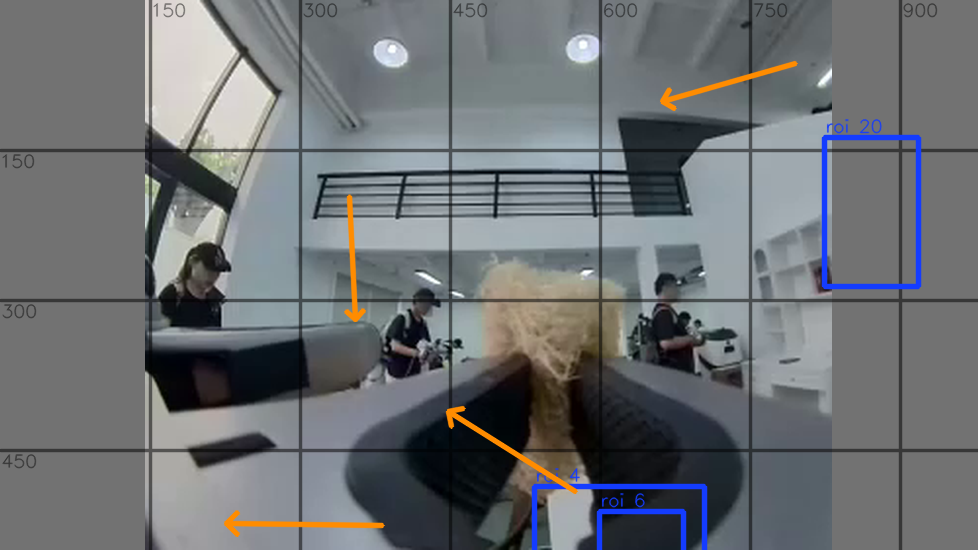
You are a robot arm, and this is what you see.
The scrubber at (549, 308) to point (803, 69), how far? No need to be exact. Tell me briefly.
The distance is about 8.0 m.
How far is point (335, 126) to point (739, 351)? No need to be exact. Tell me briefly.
Approximately 7.0 m.
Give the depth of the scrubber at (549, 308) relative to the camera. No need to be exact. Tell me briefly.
Its depth is about 0.1 m.
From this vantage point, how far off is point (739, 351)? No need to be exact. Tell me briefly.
Roughly 2.6 m from the viewpoint.
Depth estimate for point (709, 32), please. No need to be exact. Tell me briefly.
Point (709, 32) sits about 3.1 m away.
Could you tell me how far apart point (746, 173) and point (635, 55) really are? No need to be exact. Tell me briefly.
Close to 3.4 m.
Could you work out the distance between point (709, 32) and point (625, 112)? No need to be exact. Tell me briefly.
roughly 2.3 m
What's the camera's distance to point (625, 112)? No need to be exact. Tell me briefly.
4.2 m or so.
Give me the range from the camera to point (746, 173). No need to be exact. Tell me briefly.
2.4 m.
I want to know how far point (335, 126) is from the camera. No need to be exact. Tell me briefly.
Estimated at 4.9 m.
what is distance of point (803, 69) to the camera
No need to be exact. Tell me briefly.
2.9 m.
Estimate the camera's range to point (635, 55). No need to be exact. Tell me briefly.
4.0 m, roughly.
